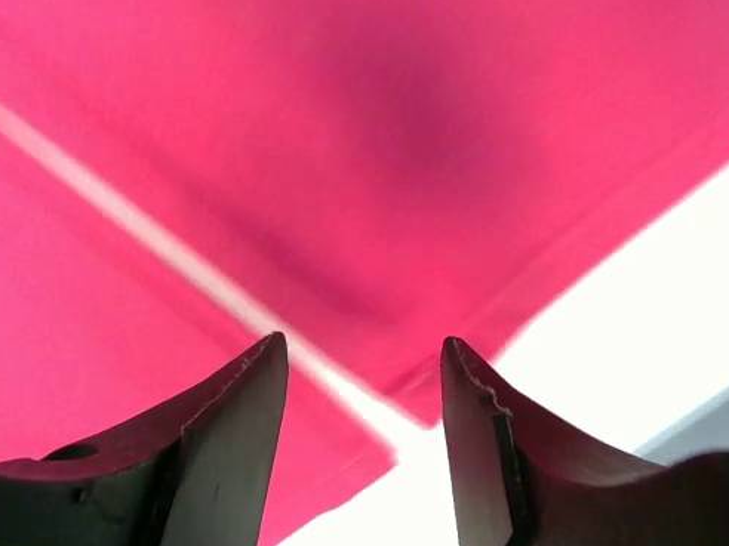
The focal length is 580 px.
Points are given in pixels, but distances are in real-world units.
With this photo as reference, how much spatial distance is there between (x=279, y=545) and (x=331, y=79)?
0.766ft

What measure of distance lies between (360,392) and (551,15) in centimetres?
16.0

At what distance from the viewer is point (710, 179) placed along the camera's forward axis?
20.5 centimetres

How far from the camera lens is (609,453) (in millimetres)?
76

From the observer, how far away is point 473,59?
0.184 meters

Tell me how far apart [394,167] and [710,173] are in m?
0.115

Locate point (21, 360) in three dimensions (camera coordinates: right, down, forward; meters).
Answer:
(-0.140, 0.036, 0.239)

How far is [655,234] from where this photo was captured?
21.6 cm

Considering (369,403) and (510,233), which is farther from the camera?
(369,403)

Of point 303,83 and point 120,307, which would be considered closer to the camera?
point 303,83

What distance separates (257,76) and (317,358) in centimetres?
11.2

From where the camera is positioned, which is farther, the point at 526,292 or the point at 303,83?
the point at 526,292

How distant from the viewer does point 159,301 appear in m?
0.226

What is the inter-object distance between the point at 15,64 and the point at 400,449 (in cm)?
20.9

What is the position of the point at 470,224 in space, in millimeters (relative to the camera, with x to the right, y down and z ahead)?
(39, -18, 211)

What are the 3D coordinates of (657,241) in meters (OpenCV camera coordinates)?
(0.112, -0.012, 0.217)

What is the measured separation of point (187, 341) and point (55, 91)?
0.330ft

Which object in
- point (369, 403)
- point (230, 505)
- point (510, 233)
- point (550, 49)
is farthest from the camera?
point (369, 403)

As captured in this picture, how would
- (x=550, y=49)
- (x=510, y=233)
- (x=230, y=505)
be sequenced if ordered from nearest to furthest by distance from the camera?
(x=230, y=505)
(x=550, y=49)
(x=510, y=233)

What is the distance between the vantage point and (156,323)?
23.0cm

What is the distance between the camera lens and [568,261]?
0.720 feet

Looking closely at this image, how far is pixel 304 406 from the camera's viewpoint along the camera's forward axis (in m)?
0.250

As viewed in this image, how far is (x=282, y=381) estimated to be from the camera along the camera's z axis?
0.144 m
